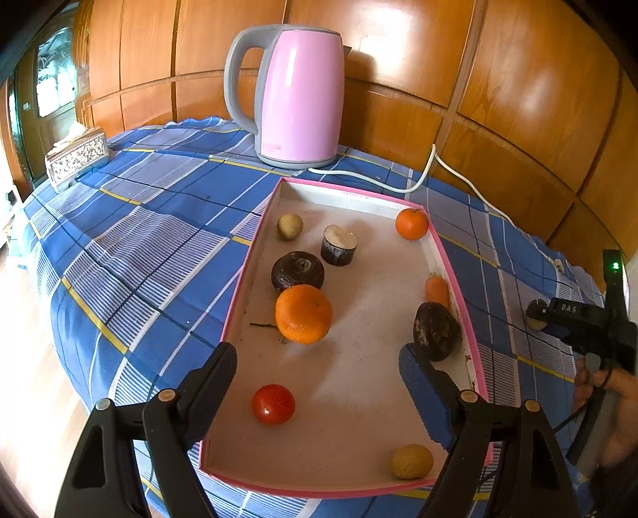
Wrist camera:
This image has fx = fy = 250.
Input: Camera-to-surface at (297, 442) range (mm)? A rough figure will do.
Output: Close to 128 mm.
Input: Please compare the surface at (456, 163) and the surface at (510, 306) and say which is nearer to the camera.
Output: Pretty sure it's the surface at (510, 306).
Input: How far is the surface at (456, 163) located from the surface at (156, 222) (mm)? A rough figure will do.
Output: It comes to 549 mm.
